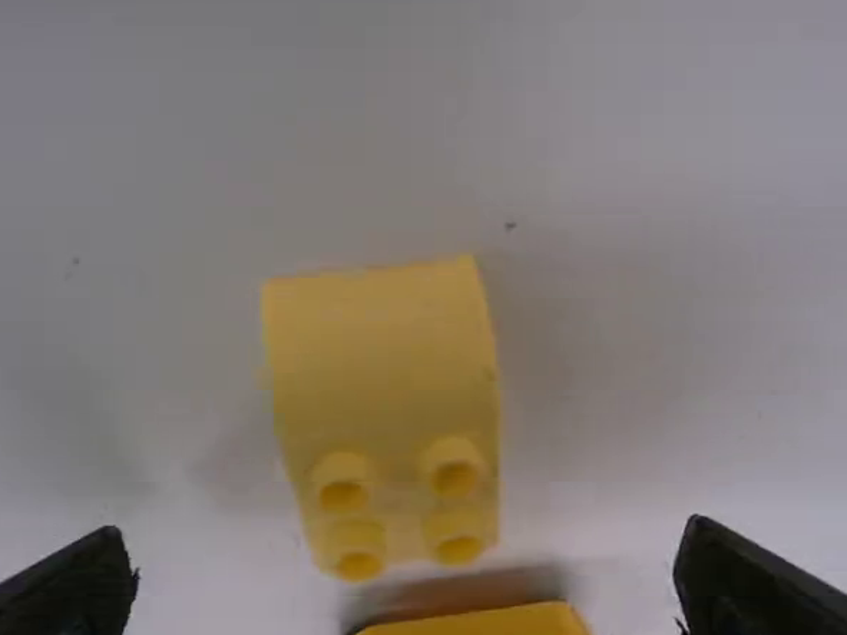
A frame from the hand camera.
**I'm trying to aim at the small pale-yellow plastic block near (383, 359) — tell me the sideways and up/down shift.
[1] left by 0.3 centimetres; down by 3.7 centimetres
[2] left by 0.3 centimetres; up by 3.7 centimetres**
[2]

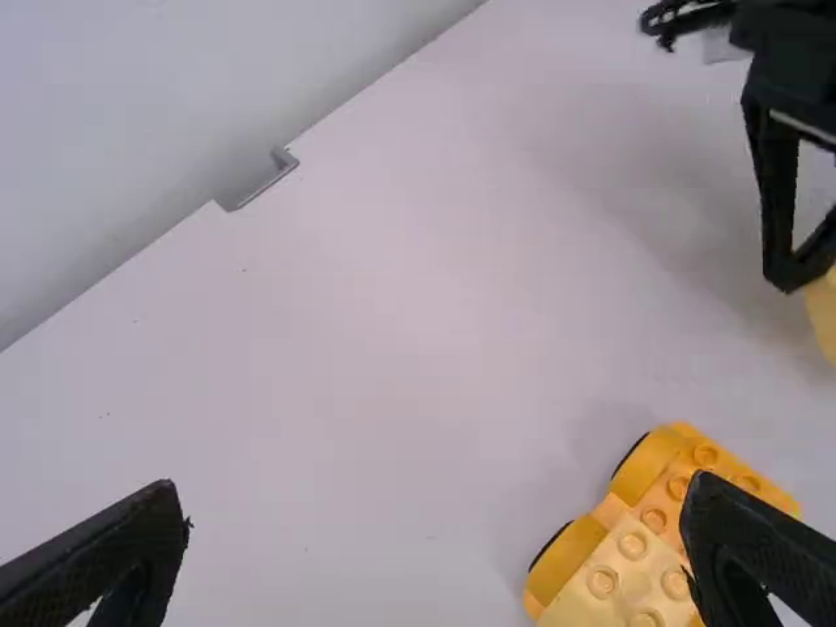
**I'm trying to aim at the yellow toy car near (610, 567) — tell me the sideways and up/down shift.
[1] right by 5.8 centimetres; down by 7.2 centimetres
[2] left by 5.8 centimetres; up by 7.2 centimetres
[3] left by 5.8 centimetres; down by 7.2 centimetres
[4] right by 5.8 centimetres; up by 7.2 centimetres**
[1]

